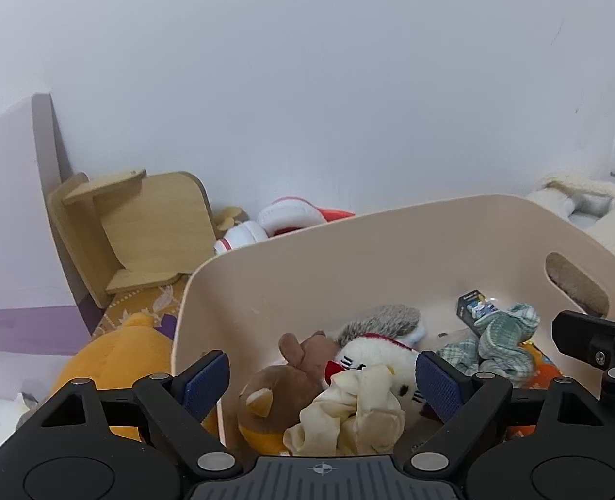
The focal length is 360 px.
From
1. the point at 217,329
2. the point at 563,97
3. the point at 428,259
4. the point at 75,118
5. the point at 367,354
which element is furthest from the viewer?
the point at 75,118

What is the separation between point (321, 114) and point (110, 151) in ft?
0.905

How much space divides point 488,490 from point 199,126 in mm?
432

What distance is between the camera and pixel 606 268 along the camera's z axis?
7.86 inches

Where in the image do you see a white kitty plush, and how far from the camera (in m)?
[387, 350], 0.216 m

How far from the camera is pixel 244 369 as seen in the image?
0.277 metres

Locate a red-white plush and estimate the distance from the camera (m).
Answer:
[286, 219], 0.411 m

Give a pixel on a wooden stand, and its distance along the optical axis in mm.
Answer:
(140,229), 420 mm

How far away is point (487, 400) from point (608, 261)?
0.699 feet

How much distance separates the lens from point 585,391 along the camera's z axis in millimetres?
73

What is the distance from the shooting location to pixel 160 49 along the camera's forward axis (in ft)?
1.145

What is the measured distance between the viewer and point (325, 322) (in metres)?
0.311

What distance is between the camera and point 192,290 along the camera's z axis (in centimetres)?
23.2

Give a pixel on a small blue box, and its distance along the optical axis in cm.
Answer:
(472, 306), 30.4 cm

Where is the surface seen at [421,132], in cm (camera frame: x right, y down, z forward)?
(13.2, -13.9, 39.4)

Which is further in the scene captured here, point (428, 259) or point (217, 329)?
point (428, 259)

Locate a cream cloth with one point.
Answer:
(353, 418)

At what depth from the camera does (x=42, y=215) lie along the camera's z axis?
376 millimetres

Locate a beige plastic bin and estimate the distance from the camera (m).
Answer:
[373,243], 0.288 m

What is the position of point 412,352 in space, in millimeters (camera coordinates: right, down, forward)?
(67, 66, 220)

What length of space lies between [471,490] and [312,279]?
244 millimetres

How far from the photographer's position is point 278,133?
0.404 metres

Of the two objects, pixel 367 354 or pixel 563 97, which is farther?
pixel 563 97
